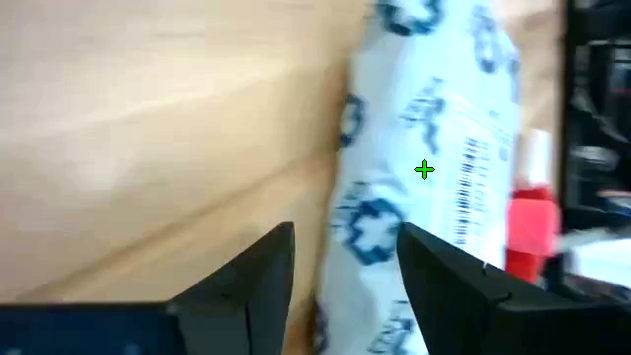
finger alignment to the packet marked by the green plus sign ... right 3 centimeters, up 2 centimeters
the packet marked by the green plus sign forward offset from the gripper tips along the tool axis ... 2 centimeters
